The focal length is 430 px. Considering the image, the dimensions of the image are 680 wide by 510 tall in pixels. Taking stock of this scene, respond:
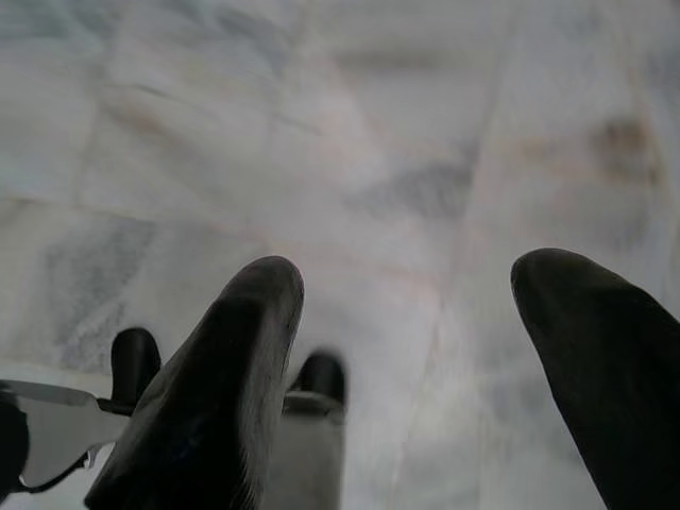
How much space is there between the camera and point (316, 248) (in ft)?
2.111

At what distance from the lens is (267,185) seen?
2.144 feet

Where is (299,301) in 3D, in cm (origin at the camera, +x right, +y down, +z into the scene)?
(-1.0, 1.2, 10.1)

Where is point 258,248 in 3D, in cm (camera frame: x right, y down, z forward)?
(-12.4, -0.3, 64.6)

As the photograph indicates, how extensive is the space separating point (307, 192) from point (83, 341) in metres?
0.406

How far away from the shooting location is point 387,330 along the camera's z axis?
0.633 m

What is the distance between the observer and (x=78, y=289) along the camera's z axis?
2.131ft

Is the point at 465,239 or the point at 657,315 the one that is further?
the point at 465,239

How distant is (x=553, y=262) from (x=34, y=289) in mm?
763

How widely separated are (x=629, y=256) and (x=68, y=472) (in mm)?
748

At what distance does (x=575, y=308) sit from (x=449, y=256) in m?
0.579

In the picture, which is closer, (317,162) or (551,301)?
(551,301)

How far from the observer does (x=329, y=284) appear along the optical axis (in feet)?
2.096

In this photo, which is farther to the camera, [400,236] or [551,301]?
[400,236]

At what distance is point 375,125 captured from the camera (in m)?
0.658

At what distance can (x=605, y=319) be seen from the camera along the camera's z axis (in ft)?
0.227

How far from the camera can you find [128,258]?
2.134ft

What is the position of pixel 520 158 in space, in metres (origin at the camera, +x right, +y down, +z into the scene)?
(0.273, -0.140, 0.655)

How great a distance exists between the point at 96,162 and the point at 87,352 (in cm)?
29.3

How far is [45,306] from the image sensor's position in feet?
2.132

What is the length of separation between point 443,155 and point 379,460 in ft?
1.512
